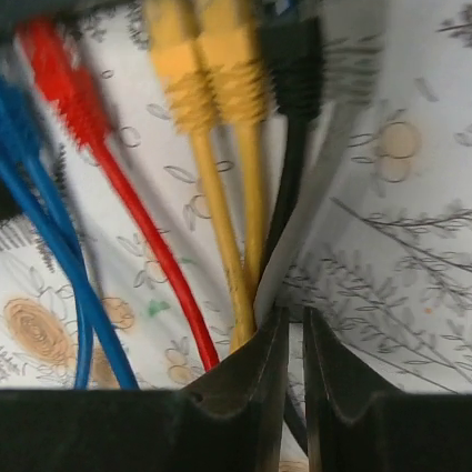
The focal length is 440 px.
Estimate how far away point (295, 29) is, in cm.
9.8
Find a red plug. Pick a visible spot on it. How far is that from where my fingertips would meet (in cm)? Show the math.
Where the fingertips would meet: pixel (293, 317), depth: about 14.9 cm
Red plug: pixel (61, 78), depth: about 12.5 cm
Forward = object depth - fingertip depth = 12.5 - 14.9 = -2.4 cm
Right of the fingertips: about -6.7 cm
Down from the fingertips: about -7.2 cm
Straight-line distance = sqrt(forward^2 + right^2 + down^2) = sqrt((-2.4)^2 + (-6.7)^2 + (-7.2)^2) = 10.1 cm
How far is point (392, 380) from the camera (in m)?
0.09
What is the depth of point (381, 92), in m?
0.11
